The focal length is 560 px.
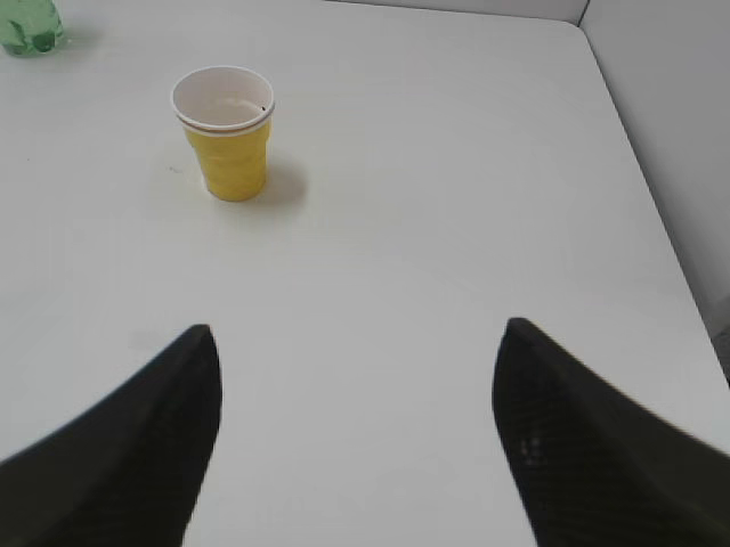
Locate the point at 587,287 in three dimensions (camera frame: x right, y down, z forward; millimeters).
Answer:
(160, 25, 409)

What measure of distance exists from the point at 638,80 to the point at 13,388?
0.56 m

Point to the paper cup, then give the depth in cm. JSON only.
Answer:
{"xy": [225, 131], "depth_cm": 37.2}

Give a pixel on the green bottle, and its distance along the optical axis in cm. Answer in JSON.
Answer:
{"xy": [29, 26], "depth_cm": 50.6}

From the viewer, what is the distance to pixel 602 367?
36.9cm

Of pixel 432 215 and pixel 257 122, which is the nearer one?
pixel 257 122

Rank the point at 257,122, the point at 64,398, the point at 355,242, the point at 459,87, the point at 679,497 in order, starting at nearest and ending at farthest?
the point at 679,497
the point at 64,398
the point at 257,122
the point at 355,242
the point at 459,87

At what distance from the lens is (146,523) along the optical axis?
0.08m

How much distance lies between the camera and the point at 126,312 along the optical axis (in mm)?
365

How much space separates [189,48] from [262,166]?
208 millimetres

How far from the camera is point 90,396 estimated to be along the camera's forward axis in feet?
1.08

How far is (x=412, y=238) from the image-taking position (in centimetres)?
42.4

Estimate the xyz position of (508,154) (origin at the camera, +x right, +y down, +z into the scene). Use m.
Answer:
(0.124, -0.087, 0.494)

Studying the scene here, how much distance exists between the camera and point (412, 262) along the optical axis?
410 millimetres

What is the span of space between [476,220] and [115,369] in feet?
0.90

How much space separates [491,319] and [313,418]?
0.14 metres

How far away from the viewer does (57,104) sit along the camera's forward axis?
1.595ft

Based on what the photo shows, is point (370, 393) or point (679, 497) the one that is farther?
point (370, 393)

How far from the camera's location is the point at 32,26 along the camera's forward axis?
0.51 m
